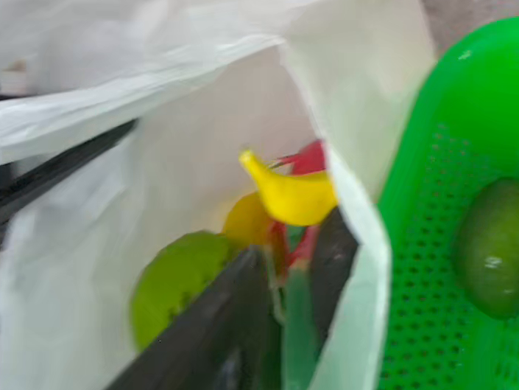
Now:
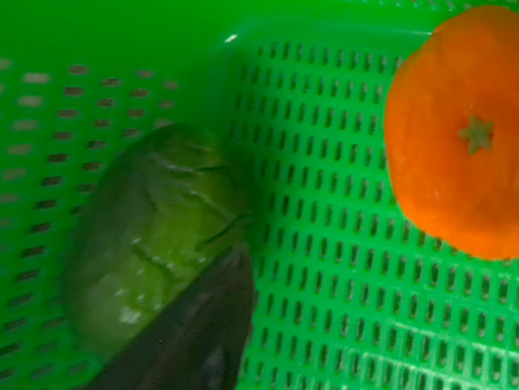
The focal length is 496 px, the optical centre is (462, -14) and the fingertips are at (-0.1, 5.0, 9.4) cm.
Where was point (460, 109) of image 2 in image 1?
out of view
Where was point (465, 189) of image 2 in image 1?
out of view
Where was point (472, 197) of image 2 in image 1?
out of view
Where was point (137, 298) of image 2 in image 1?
[497, 253]
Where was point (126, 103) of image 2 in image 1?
[481, 171]
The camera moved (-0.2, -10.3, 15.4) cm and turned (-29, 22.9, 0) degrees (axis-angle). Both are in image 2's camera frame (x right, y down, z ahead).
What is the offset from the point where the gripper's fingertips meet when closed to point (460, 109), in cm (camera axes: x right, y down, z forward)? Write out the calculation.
Match in image 1: out of view, so can't triangulate
Estimated depth ≈ 14.4 cm
Right of the camera ≈ -0.1 cm
Down from the camera ≈ 3.4 cm
From the fingertips = (right, down, depth) − fingertips = (-0.1, 3.4, 14.4) − (-0.1, 5.0, 9.4) = (0.0, -1.6, 5.0) cm
Between the fingers? no
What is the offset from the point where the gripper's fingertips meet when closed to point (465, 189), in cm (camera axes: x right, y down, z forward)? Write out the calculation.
Match in image 1: out of view, so can't triangulate
Estimated depth ≈ 14.2 cm
Right of the camera ≈ 0.1 cm
Down from the camera ≈ 5.4 cm
From the fingertips = (right, down, depth) − fingertips = (0.1, 5.4, 14.2) − (-0.1, 5.0, 9.4) = (0.2, 0.4, 4.8) cm
Between the fingers? no
